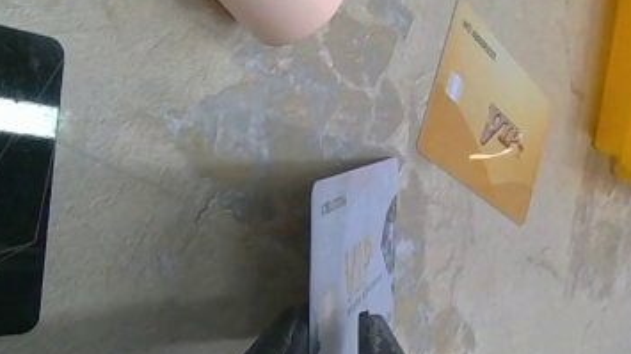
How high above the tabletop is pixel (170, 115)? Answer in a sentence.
Its height is 0.0in.
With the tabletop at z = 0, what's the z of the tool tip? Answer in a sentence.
I'd estimate 1.2in.
